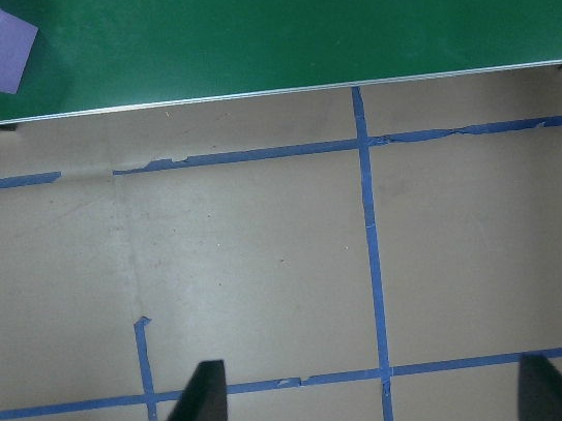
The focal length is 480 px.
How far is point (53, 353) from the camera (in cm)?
49.2
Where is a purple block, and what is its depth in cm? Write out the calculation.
Position in the image: (17, 33)
Endpoints: (18, 19), (18, 87)
Apparent size = 87 - 19 = 68 px
Real size ≈ 5.3 cm
Distance = focal length · real size / apparent size = 480 · 5.3 / 68 = 37.4 cm
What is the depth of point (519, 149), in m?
0.48
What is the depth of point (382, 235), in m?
0.49
